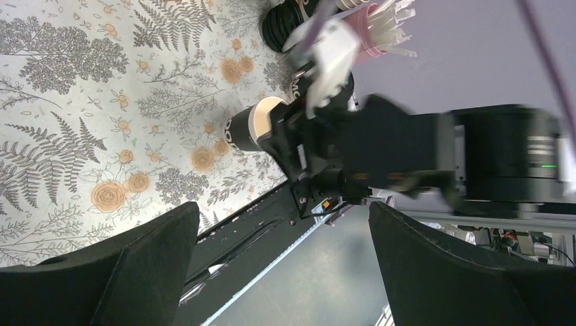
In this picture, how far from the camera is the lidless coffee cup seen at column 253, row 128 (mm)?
427
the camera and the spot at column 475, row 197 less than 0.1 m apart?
No.
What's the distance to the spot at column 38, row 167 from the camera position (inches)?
13.2
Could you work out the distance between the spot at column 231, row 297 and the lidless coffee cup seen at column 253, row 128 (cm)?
29.4
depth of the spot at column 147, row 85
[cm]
42.5
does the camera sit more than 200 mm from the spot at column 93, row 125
Yes.
